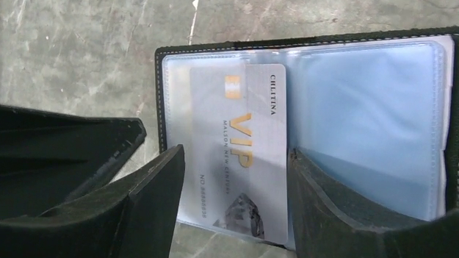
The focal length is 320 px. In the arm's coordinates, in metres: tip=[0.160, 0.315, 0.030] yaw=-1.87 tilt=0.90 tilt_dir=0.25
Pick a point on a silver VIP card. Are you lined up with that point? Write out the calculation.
Silver VIP card: at (236, 164)
Spot straight below the gripper: (246, 149)
Offset right in the image: about -0.006 m
Offset up in the image: about -0.008 m
Image right, in the arm's axes = (cos(yaw), sin(yaw)) = (cos(-1.87), sin(-1.87)) = (-0.295, -0.956)
Image up, in the arm's axes = (-sin(yaw), cos(yaw)) = (0.956, -0.295)
Move = offset right * image right + offset up * image up = -0.006 * (-0.295, -0.956) + (-0.008) * (0.956, -0.295) = (-0.006, 0.008) m
Goal = tip + move = (0.160, 0.315) + (-0.006, 0.008) = (0.154, 0.323) m
Length of the move = sqrt((-0.006)^2 + 0.008^2) = 0.010 m
Lined up (within 0.02 m)? 0.010 < 0.02, so yes
